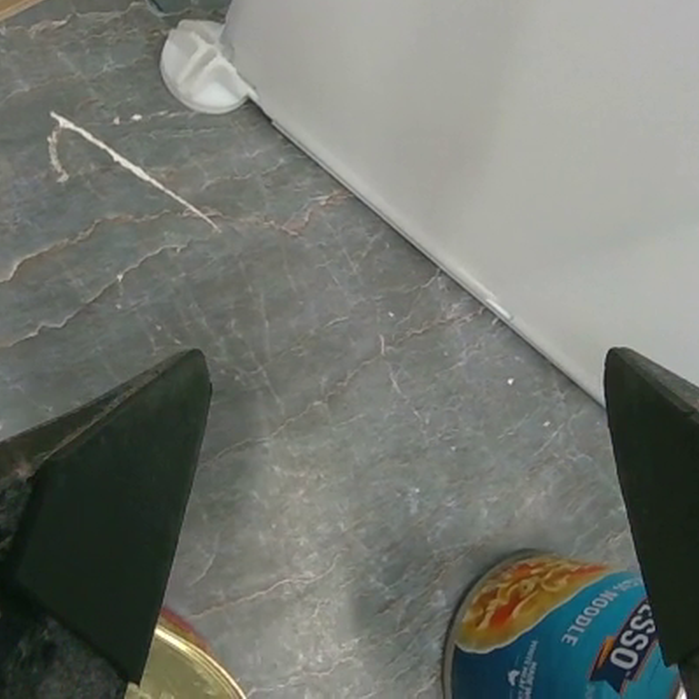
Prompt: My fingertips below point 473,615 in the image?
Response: no

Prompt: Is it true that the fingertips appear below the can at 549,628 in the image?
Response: no

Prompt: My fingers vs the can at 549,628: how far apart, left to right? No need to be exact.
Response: right 46mm

